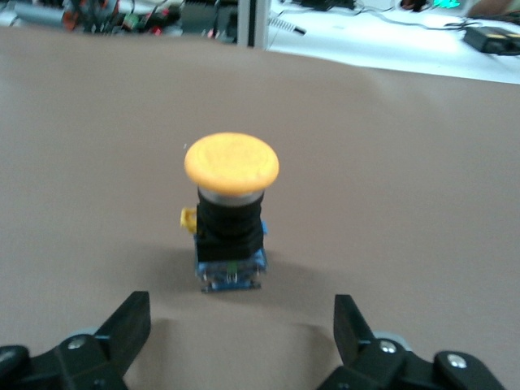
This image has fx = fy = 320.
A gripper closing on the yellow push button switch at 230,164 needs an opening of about 3.7cm.
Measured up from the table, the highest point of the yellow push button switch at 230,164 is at 7.6cm.
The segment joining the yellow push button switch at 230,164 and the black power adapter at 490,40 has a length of 75.4cm.
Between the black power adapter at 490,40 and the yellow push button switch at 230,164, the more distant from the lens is the black power adapter.
